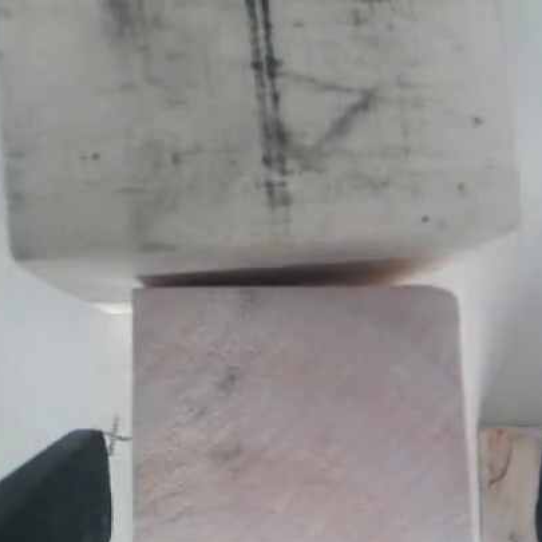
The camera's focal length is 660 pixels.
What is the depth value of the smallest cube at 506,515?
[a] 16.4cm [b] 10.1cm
[a]

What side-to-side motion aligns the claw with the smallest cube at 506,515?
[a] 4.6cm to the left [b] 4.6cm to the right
[b]

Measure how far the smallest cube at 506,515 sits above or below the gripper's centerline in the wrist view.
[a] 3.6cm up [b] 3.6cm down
[b]

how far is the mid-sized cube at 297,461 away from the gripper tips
1.3cm

